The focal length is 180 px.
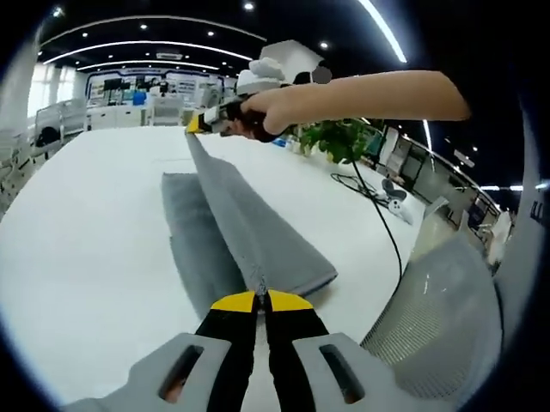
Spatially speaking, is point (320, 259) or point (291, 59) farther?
point (291, 59)

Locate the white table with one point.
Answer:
(87, 223)

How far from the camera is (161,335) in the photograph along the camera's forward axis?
0.12 m

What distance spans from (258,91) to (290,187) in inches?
12.23

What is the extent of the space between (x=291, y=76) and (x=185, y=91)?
4104 mm

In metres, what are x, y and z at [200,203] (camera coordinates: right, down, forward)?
(-0.125, -0.009, 0.315)

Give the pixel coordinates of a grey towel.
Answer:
(225, 234)

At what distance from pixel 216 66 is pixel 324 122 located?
6136 millimetres

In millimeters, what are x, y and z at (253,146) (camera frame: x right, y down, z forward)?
(-80, -301, 842)

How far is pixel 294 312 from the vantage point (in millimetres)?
80

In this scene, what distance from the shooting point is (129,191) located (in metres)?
0.28

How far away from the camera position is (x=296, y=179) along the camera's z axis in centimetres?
57.9

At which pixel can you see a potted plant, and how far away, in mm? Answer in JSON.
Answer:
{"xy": [337, 137], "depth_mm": 749}

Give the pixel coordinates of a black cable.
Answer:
[378, 206]

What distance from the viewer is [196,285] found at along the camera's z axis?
181 millimetres

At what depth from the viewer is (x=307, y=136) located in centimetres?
81.2

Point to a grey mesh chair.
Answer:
(447,318)

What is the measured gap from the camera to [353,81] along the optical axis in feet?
0.49

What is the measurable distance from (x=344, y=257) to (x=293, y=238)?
10.9 centimetres

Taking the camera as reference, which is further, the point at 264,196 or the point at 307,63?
the point at 307,63

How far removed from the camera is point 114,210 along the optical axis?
8.84 inches

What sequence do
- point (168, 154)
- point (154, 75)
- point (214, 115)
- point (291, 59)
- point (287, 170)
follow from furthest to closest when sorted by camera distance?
point (154, 75) → point (291, 59) → point (287, 170) → point (168, 154) → point (214, 115)
